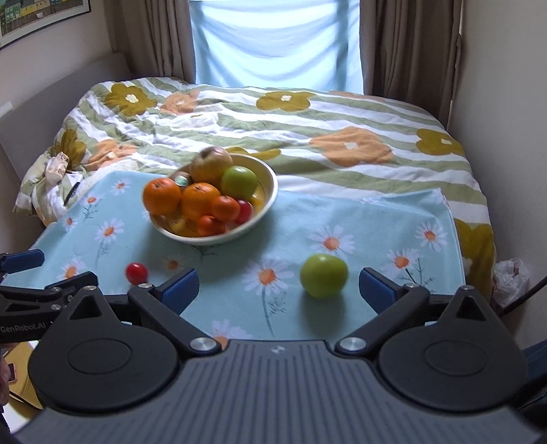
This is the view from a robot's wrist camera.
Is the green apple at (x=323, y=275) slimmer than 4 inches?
Yes.
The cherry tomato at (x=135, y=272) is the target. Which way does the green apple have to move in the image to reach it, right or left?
Left.
